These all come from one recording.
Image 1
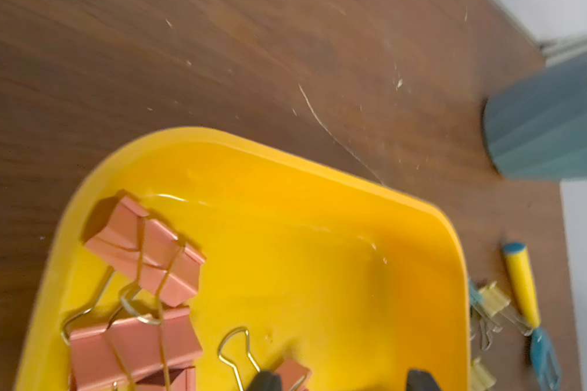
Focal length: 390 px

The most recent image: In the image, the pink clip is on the left.
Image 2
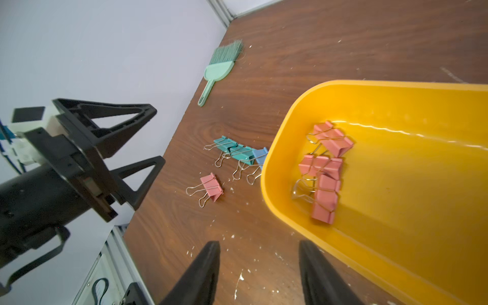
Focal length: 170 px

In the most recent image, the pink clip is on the right.
